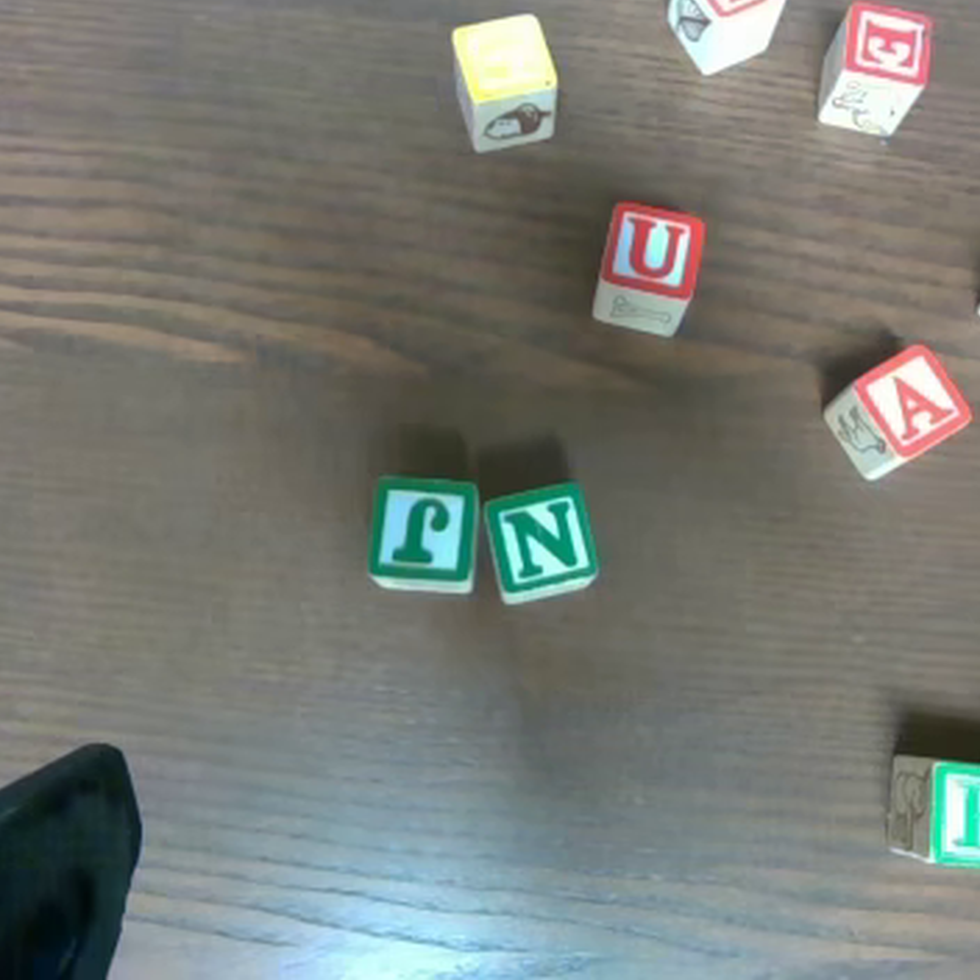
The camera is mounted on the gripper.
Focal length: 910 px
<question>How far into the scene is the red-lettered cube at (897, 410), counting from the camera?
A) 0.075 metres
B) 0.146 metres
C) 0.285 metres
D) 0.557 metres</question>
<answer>C</answer>
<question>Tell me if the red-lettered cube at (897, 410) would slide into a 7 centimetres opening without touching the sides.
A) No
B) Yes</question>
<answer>B</answer>
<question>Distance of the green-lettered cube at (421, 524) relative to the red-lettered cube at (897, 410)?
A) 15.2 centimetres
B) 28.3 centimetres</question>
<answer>A</answer>
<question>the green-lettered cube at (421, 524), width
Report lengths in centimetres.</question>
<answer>3.0 centimetres</answer>
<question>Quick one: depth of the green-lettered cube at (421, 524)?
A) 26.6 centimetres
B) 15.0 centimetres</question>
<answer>A</answer>
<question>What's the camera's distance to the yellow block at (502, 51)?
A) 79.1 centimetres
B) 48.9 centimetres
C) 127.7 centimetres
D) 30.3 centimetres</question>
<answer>D</answer>
